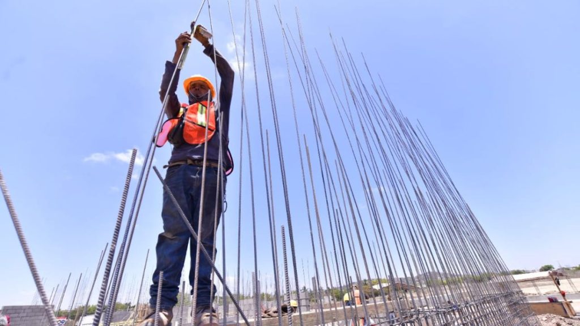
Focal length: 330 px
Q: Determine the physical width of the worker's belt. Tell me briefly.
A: Roughly 0.04 meters.
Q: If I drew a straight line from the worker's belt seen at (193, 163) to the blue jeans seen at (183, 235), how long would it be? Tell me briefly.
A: roughly 0.55 meters
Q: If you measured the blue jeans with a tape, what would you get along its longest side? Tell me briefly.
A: Roughly 0.92 meters at its longest.
